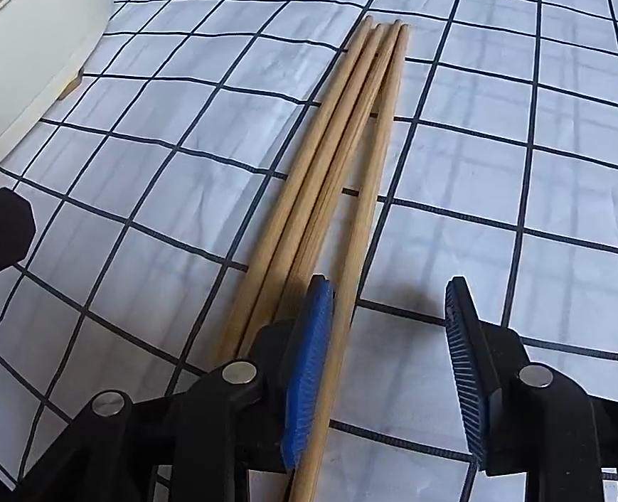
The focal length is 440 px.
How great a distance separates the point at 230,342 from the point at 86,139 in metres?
0.137

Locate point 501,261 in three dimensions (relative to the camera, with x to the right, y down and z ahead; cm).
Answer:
(6.2, 0.4, 13.3)

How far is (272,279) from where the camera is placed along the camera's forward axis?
0.472ft

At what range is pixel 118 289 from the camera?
0.504 feet

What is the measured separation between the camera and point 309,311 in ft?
0.349

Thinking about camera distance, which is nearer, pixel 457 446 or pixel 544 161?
pixel 457 446

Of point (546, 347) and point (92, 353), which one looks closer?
point (546, 347)

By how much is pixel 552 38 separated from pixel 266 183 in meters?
0.161

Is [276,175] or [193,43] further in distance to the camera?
[193,43]

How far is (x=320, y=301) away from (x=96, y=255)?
0.103 meters

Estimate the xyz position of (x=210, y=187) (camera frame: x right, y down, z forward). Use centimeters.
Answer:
(-3.9, -2.4, 16.8)

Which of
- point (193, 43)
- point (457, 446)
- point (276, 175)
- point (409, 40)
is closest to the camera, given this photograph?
point (457, 446)

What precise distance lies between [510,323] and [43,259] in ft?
0.608

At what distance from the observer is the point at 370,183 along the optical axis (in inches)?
6.04

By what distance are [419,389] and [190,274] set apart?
0.282 feet

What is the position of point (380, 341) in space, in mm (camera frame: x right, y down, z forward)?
(21, 28, 129)

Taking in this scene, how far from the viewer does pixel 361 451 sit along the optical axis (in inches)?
4.54

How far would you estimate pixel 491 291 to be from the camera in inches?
5.08

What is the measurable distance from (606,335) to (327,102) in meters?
0.139

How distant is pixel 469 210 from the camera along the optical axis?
143 millimetres

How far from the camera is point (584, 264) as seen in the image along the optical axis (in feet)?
0.411

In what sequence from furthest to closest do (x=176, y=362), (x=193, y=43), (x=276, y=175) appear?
(x=193, y=43)
(x=276, y=175)
(x=176, y=362)

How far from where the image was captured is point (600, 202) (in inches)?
5.27
